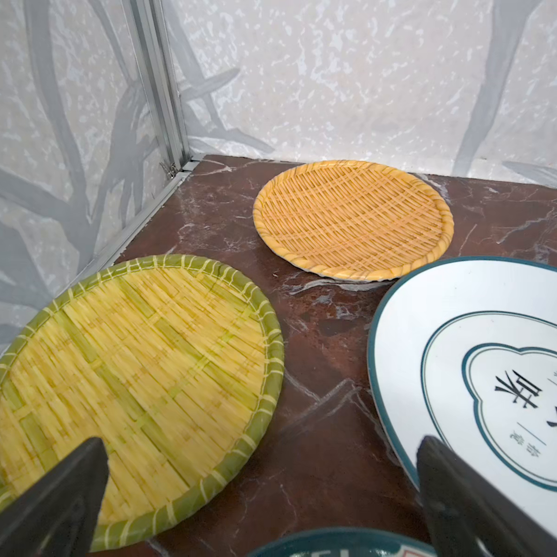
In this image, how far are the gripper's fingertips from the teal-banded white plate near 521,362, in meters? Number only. 0.194
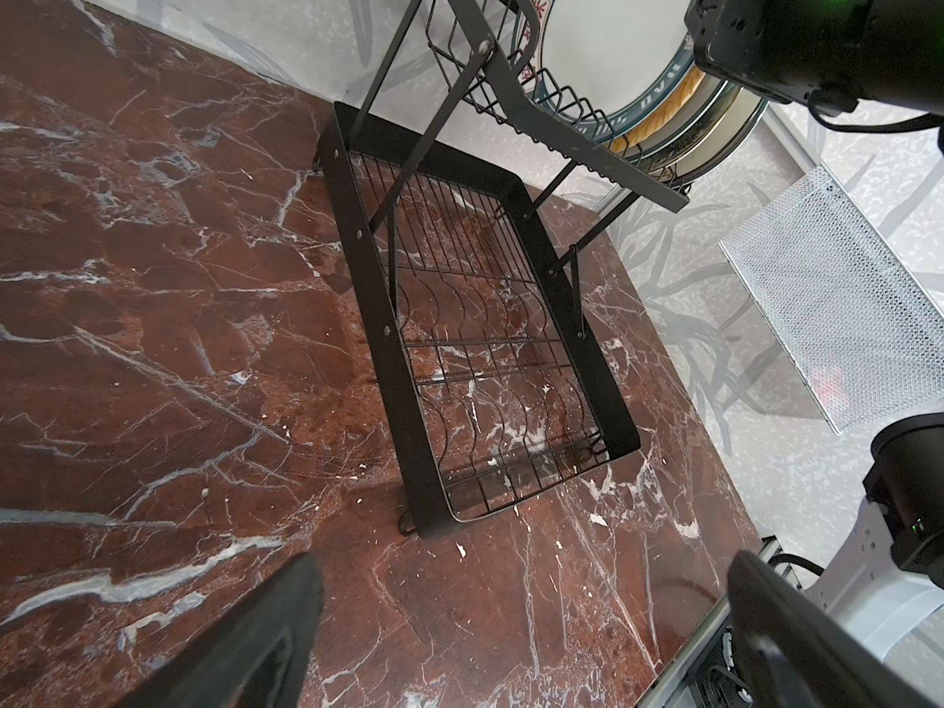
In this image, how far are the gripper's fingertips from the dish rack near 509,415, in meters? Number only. 0.373
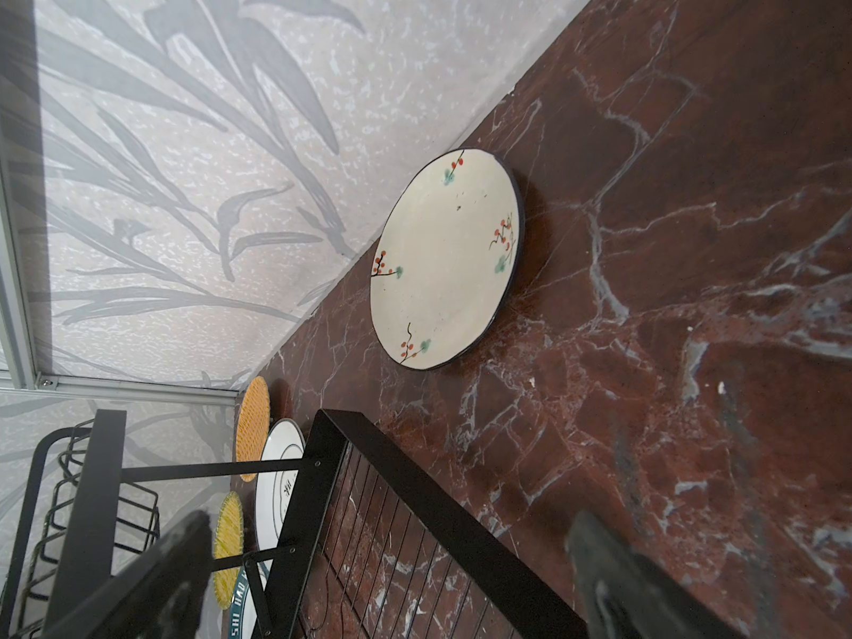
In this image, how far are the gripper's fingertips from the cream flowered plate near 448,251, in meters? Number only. 0.282
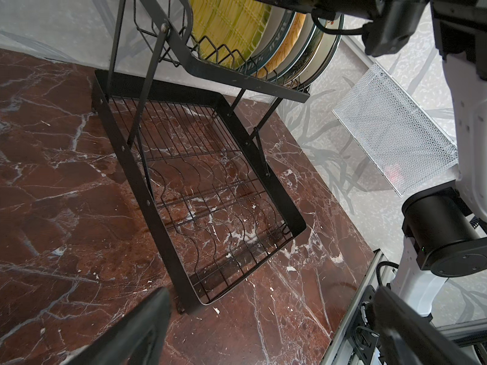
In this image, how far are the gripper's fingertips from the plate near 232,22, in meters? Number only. 0.323
